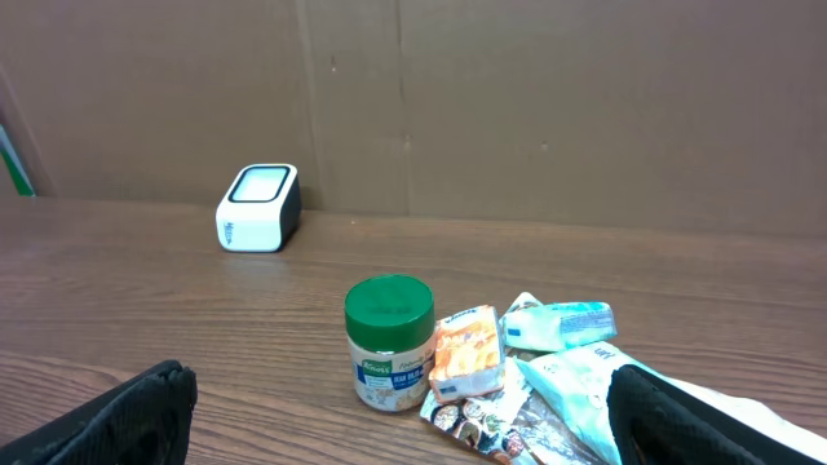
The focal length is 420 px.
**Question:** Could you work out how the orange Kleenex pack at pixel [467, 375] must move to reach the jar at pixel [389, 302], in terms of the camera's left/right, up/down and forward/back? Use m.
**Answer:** 0.053 metres left / 0.046 metres up / 0.017 metres forward

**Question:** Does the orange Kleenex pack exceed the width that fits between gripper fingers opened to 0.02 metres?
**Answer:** yep

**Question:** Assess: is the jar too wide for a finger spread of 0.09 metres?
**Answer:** nope

